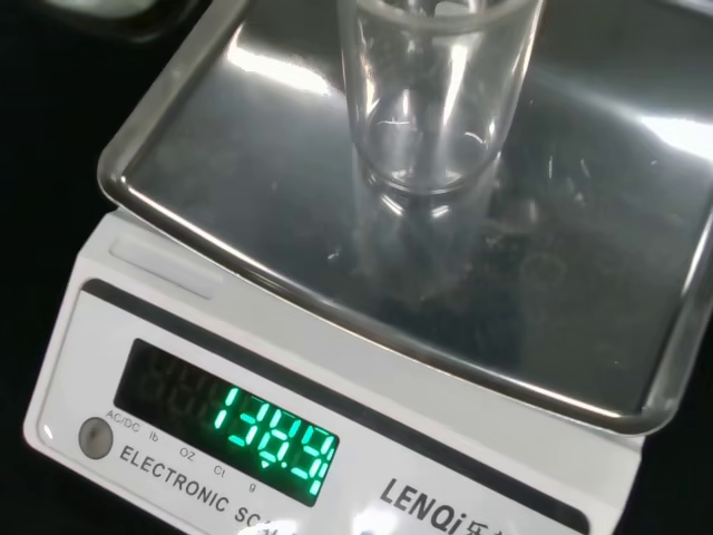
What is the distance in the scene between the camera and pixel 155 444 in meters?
0.23

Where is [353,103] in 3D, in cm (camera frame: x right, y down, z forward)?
(-0.2, -5.6, 23.1)

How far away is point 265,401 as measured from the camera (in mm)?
219

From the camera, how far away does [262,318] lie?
221 millimetres

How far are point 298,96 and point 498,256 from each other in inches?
3.54

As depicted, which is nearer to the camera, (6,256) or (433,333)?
(433,333)

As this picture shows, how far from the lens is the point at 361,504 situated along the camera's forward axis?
21.1cm

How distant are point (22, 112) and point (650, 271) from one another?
267mm

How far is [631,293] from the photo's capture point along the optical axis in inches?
8.06

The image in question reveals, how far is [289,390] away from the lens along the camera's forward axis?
218 mm

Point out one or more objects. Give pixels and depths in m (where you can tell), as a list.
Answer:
- balance (334, 368): 0.215 m
- beaker (429, 96)

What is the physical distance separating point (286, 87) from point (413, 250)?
0.08m

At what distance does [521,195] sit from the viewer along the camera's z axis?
8.64 inches

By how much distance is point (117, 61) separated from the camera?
0.30 m

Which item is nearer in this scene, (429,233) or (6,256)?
(429,233)

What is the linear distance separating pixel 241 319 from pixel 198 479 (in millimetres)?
55

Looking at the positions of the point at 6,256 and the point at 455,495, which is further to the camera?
the point at 6,256

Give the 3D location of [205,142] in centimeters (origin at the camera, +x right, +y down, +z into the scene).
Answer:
(-5.2, -4.3, 23.2)
